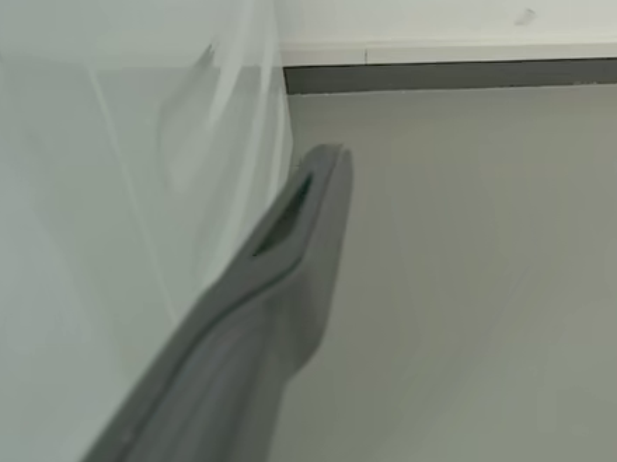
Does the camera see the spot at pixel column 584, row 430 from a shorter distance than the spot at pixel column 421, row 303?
Yep
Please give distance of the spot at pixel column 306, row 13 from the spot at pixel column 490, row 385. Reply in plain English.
Between the spot at pixel column 306, row 13 and the spot at pixel column 490, row 385, the distance is 513 millimetres.
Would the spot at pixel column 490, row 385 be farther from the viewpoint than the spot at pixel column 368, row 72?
Nope
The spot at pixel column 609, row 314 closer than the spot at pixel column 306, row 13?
Yep
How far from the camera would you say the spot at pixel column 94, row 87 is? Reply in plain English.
The distance from the camera to the spot at pixel column 94, row 87 is 300 millimetres.
